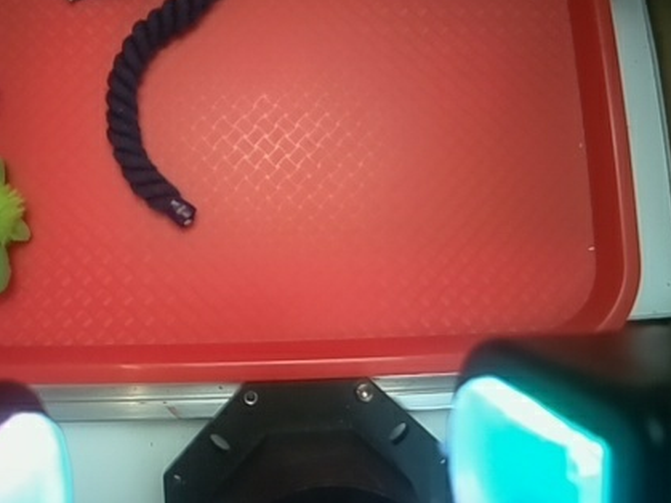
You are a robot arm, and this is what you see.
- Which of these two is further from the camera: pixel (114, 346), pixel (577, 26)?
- pixel (577, 26)
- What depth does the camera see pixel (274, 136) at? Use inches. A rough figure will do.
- 11 in
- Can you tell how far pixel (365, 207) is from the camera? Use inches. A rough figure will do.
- 11 in
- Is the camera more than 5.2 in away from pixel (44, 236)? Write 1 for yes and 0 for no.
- 1
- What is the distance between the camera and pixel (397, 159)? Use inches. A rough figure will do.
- 12 in
